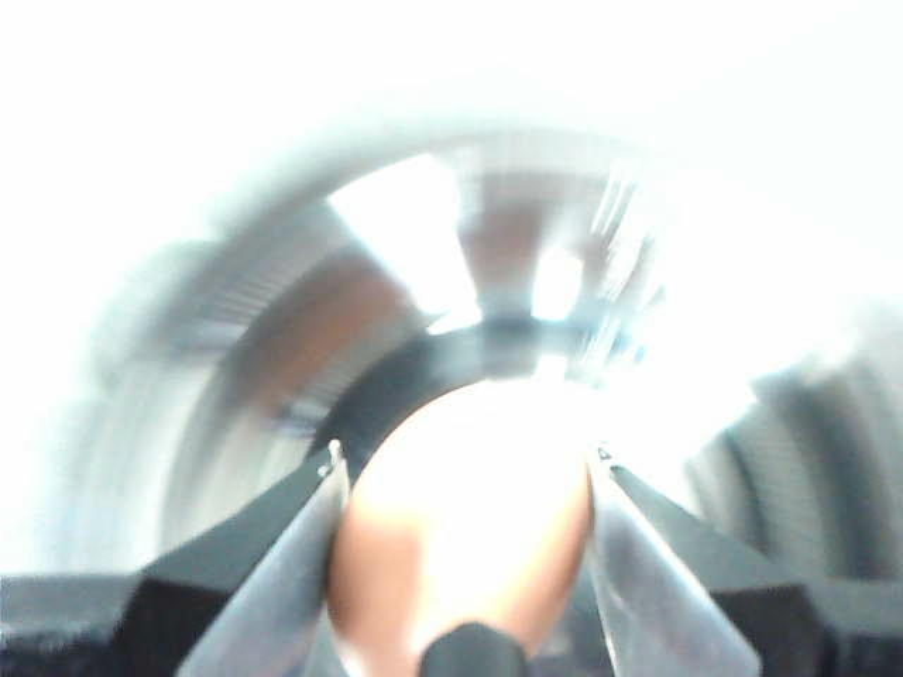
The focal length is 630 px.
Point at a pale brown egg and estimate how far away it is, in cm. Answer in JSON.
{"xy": [466, 522], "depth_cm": 10.1}
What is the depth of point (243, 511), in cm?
9.9
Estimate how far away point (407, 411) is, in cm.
22.9
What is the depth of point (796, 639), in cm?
7.0
